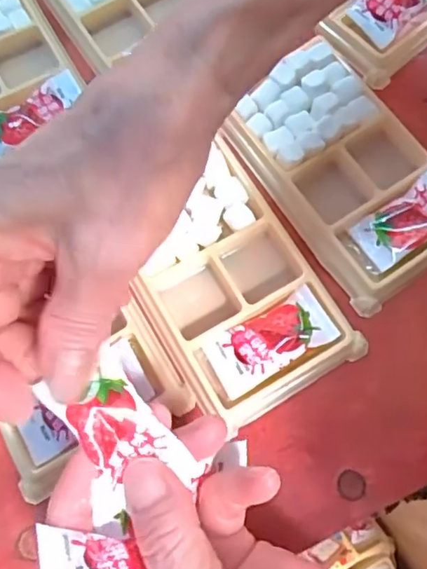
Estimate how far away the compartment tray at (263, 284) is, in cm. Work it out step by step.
Opposite edges: (212, 147), (362, 358)
Actual size: about 12.0 cm
Apparent size = sqrt((362 - 212)^2 + (358 - 147)^2) = 259 px
Focal length: about 550 px
Distance from the camera = focal length * actual size / apparent size = 550 * 12.0 / 259 = 25.5 cm
